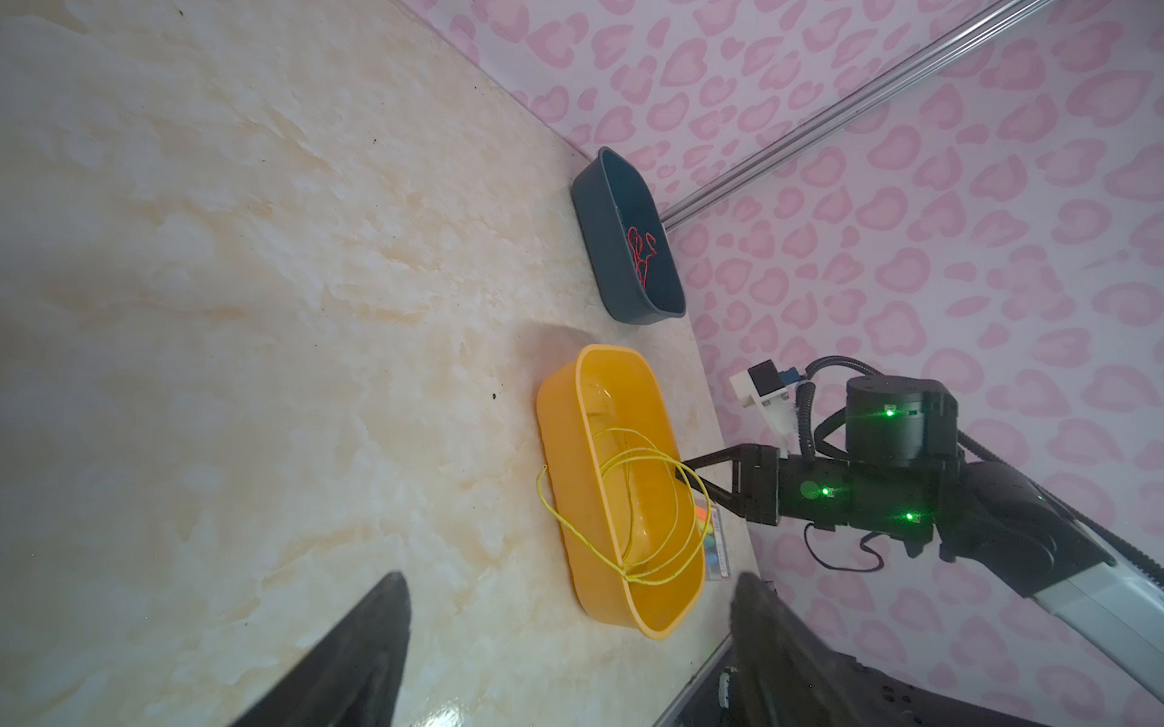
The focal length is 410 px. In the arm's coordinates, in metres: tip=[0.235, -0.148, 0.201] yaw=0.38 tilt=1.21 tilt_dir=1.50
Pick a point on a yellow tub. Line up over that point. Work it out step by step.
Yellow tub: pixel (560, 410)
Spot straight below the gripper: (264, 615)
Error right in the image ≈ 0.174 m
Error up in the image ≈ 0.151 m
Image right, in the arm's axes = (cos(yaw), sin(yaw)) = (cos(0.38), sin(0.38)) = (0.929, 0.371)
Image up, in the arm's axes = (-sin(yaw), cos(yaw)) = (-0.371, 0.929)
Move = error right * image right + error up * image up = 0.174 * (0.929, 0.371) + 0.151 * (-0.371, 0.929) = (0.106, 0.205) m
Goal = tip + move = (0.235, -0.148) + (0.106, 0.205) = (0.341, 0.057) m
Distance to move = sqrt(0.106^2 + 0.205^2) = 0.231 m
Lined up before moving (within 0.02 m)? 0.231 >= 0.02, so no
